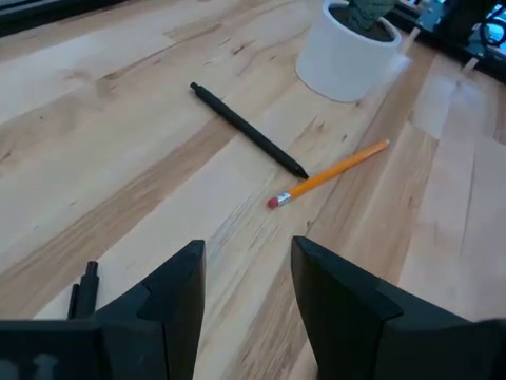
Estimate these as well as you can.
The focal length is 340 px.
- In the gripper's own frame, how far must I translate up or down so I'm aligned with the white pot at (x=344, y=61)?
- 64 millimetres up.
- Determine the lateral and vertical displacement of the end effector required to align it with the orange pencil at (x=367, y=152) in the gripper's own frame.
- 144 millimetres right / 24 millimetres down.
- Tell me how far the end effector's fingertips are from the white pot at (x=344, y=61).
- Roughly 331 millimetres.
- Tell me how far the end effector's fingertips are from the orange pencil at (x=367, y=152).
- Roughly 285 millimetres.
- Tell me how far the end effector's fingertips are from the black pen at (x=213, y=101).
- Roughly 246 millimetres.
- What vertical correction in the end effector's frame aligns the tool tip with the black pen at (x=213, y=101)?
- 26 millimetres up.
